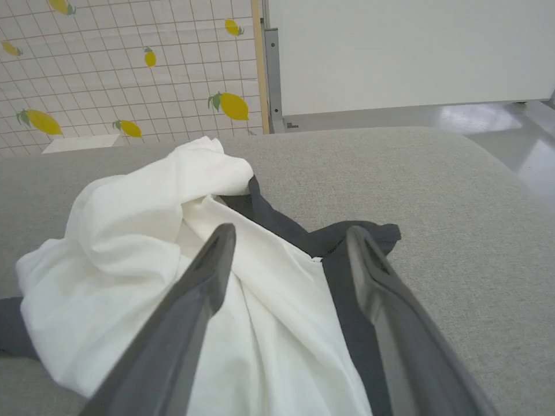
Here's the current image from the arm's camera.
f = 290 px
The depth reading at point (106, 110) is 861 mm.
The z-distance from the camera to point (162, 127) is 912 mm.
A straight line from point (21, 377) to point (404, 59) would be 1208 mm long.
